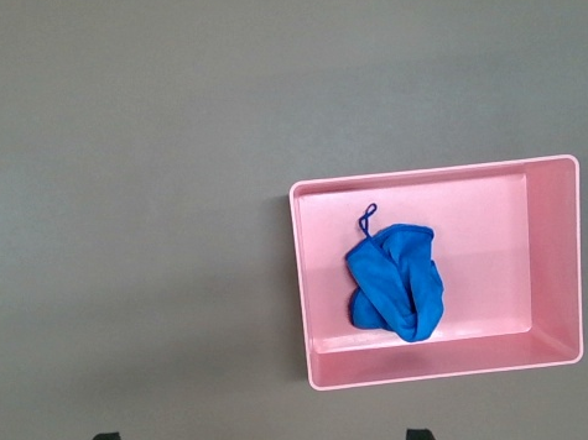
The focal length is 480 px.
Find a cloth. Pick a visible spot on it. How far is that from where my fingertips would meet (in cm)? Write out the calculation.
Where the fingertips would meet: pixel (264, 439), depth ≈ 16.4 cm
Cloth: pixel (396, 282), depth ≈ 59.1 cm
Forward = object depth − fingertip depth = 59.1 − 16.4 = 42.7 cm
Right of the fingertips ≈ 13.4 cm
Down from the fingertips ≈ -3.9 cm
Total distance = √(forward² + right² + down²) = √(42.7² + 13.4² + (-3.9)²) = 44.9 cm
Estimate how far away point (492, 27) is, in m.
0.589
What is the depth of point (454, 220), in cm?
62.3
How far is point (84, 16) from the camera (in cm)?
58.4
